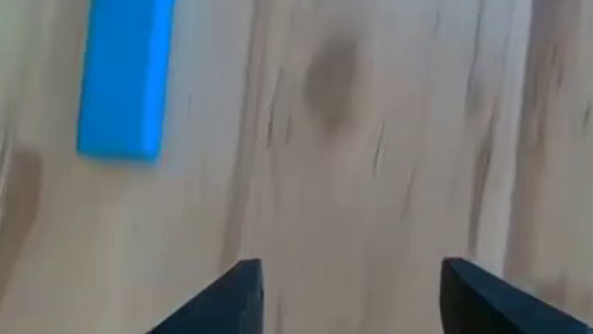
[request] At what distance from the camera does the point at column 173, row 185 appear (cm)?
[reply] 19.8 cm
[request] At what distance from the camera does the point at column 386, row 319 appear (cm)?
[reply] 18.5 cm
[request] At what distance from the camera does the point at column 237, row 277 appear (cm)?
[reply] 9.6 cm
[request] At what distance from the camera does the point at column 416, row 93 appear (cm)?
[reply] 19.5 cm
[request] At what distance from the camera does the point at column 82, row 301 appear (cm)?
[reply] 19.5 cm
[request] At what distance from the camera does the point at column 188, row 60 appear (cm)?
[reply] 20.4 cm
[request] In three-dimensional space, how far apart are the point at column 237, row 277 and the point at column 416, row 93 (cm)?
[reply] 12.0 cm
[request] What's the length of the vector from the point at column 386, row 319 to the point at column 331, row 263 (cm)?
[reply] 2.6 cm
